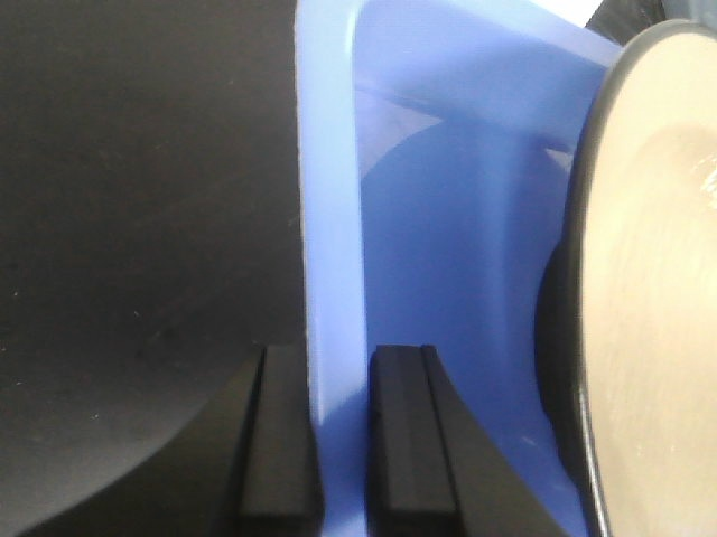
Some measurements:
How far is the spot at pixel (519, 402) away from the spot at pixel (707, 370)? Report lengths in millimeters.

74mm

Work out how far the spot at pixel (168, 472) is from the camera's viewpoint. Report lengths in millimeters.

66mm

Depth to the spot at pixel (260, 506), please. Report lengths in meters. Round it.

0.07m

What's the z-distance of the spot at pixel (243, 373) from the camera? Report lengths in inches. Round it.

4in

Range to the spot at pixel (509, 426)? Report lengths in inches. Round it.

7in

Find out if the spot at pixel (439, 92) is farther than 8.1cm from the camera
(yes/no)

yes

